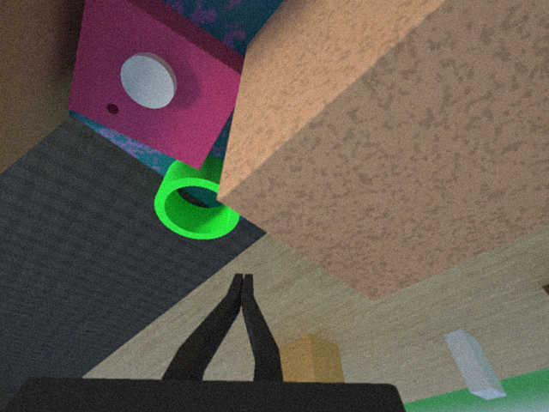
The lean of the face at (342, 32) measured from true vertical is 0 deg.
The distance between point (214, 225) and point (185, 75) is 188mm.
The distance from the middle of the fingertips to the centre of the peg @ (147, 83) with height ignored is 109mm.
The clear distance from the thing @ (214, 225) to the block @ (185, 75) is 13mm.
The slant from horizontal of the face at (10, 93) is 90 deg.
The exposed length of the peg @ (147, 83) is 10mm.
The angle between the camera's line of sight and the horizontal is 48 deg.
